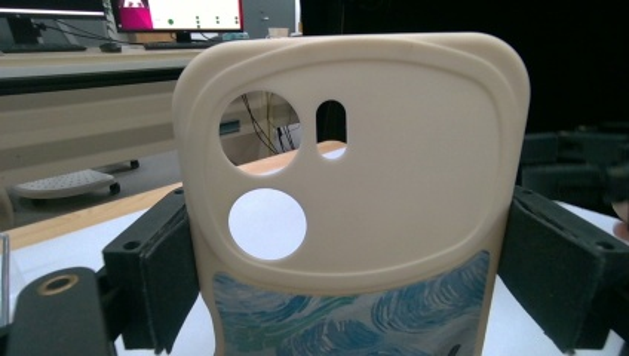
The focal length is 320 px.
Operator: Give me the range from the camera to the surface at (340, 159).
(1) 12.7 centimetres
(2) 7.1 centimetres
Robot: (2)
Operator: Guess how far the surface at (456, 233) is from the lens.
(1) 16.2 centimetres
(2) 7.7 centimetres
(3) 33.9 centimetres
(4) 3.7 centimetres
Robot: (2)
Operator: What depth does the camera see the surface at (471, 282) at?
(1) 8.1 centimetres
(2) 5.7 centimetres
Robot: (1)
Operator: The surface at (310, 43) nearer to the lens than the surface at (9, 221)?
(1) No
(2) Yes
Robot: (2)
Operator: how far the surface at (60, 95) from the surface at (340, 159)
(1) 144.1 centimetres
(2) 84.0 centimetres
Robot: (1)
